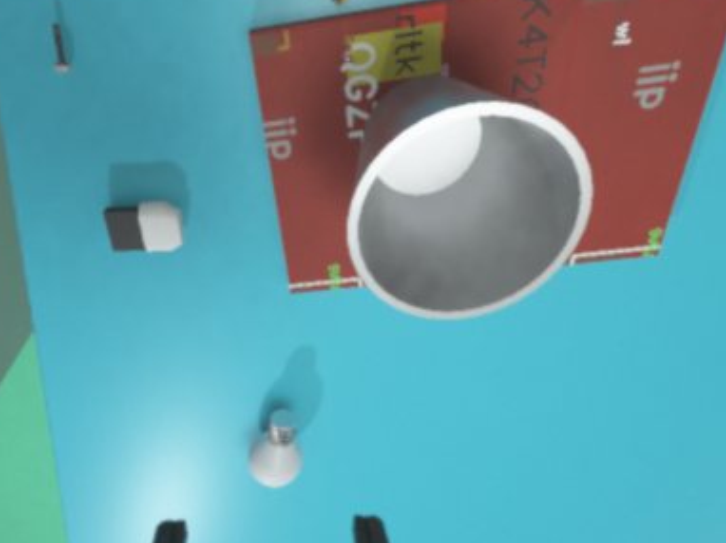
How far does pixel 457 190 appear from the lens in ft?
0.812

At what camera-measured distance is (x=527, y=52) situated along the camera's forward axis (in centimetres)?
23.3

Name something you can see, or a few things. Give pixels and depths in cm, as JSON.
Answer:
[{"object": "book", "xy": [521, 46], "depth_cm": 23.1}, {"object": "bulb", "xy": [276, 450], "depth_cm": 31.7}, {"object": "cup", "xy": [462, 200], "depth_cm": 24.2}, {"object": "plug", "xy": [145, 226], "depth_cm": 24.9}]

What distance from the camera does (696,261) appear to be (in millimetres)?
305

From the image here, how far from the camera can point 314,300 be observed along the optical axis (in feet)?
0.968

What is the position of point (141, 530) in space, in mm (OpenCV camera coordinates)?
(-178, 208, 396)

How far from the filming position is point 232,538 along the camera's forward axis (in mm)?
409

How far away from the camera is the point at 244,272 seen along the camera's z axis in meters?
0.281

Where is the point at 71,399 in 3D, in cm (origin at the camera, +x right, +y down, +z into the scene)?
(-18.6, 8.1, 31.7)

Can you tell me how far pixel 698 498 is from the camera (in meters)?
0.416

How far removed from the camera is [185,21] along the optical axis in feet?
0.720
